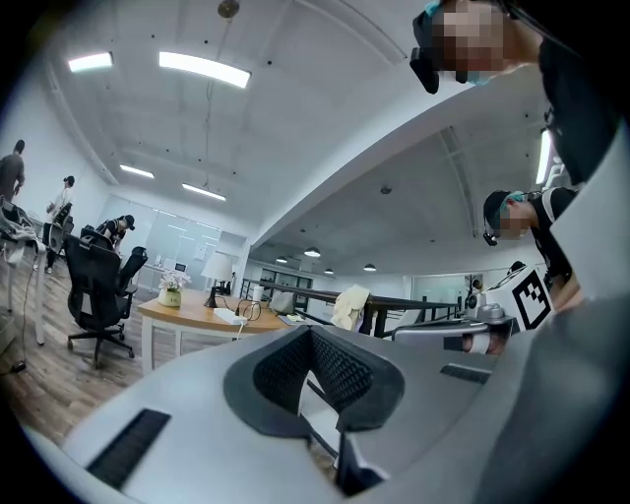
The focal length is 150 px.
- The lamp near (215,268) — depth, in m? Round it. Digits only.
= 0.8
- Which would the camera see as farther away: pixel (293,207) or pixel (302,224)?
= pixel (302,224)
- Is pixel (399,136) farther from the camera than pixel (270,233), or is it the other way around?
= pixel (270,233)
